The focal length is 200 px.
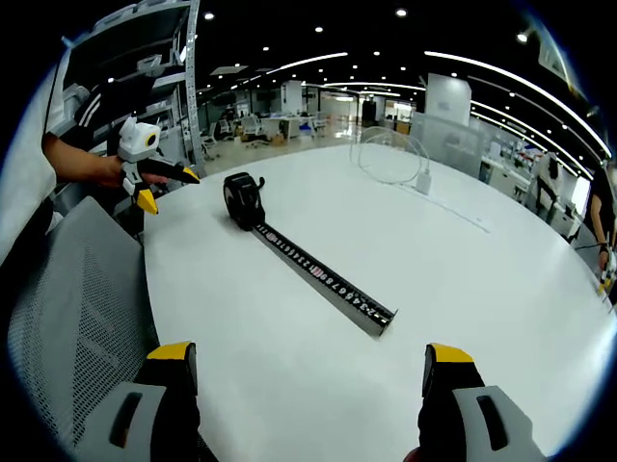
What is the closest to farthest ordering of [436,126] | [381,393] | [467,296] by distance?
1. [381,393]
2. [467,296]
3. [436,126]

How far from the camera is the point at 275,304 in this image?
0.212 m

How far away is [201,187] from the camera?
0.504m

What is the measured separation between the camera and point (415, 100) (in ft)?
14.429

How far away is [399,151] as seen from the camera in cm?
85.5

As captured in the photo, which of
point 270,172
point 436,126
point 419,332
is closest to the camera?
point 419,332

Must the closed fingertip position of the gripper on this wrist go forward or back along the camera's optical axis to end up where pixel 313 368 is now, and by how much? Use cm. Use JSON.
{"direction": "forward", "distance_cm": 3.1}

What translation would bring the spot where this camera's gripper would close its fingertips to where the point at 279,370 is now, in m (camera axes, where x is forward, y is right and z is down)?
(0.029, -0.033, 0.049)

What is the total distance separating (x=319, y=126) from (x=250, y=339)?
545.9cm

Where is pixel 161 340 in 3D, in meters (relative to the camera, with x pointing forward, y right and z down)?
(0.161, -0.165, 0.105)

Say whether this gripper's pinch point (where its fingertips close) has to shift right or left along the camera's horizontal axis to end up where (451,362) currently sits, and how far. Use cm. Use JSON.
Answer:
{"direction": "right", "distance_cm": 6.6}

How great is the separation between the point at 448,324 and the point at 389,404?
11.5 cm

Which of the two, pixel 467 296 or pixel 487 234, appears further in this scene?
pixel 487 234

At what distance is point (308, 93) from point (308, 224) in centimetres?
596.8

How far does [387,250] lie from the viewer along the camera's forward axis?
281 mm

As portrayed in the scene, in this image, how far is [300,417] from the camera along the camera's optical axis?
0.393 feet

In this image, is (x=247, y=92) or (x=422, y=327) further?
(x=247, y=92)

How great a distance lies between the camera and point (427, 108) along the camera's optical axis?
410.5 centimetres

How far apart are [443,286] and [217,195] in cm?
48.7

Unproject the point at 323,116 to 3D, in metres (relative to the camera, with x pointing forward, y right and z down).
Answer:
(4.716, 0.314, -3.444)

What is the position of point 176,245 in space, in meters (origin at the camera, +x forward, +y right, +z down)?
(0.295, -0.230, 0.002)

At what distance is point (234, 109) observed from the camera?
14.402 feet

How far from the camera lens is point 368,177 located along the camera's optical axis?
0.518 m

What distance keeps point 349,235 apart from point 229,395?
263mm

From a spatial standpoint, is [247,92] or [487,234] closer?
[487,234]

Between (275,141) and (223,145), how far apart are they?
1.323 m

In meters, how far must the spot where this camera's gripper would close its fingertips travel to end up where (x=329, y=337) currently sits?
0.063
